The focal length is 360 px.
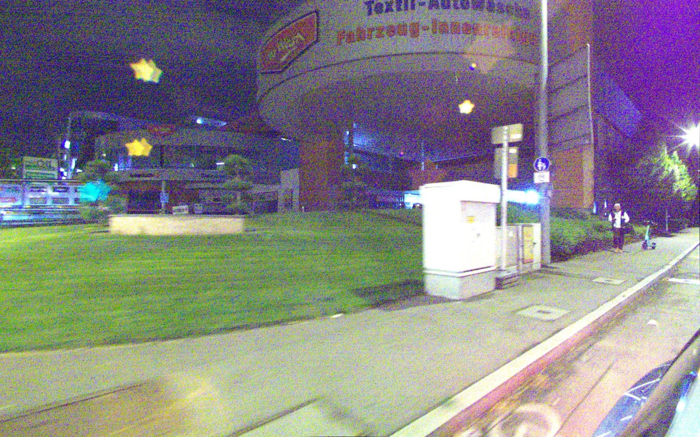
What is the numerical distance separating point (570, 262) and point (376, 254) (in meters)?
5.80

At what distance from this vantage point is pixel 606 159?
36.7 meters

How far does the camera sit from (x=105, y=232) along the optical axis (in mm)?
8710

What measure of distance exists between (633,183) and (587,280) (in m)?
33.6

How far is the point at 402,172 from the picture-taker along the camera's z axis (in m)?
55.8

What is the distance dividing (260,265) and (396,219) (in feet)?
27.2

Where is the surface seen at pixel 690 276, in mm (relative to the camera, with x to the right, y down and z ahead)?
(8581, 1501, 8995)

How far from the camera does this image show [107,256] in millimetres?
5984

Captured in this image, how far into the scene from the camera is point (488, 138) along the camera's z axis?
4738 cm

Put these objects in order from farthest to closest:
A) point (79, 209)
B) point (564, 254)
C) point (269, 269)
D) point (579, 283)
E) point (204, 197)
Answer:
point (204, 197) > point (79, 209) > point (564, 254) > point (579, 283) > point (269, 269)

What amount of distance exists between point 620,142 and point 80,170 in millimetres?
51154

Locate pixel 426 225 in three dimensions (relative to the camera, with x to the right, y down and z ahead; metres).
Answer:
(1.41, 0.19, 6.31)

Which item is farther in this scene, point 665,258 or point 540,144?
point 665,258

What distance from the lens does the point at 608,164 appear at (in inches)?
1440

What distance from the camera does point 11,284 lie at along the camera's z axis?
16.3ft

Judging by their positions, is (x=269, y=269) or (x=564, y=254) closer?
(x=269, y=269)

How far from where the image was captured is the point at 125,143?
50.2m

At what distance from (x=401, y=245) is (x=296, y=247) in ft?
10.9

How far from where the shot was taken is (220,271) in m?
5.82

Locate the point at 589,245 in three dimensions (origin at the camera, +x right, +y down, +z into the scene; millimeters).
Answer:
(9840, 1221, 14580)

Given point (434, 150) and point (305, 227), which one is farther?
point (434, 150)

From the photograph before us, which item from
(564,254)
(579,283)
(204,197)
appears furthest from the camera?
(204,197)

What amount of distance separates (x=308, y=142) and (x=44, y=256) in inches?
1780
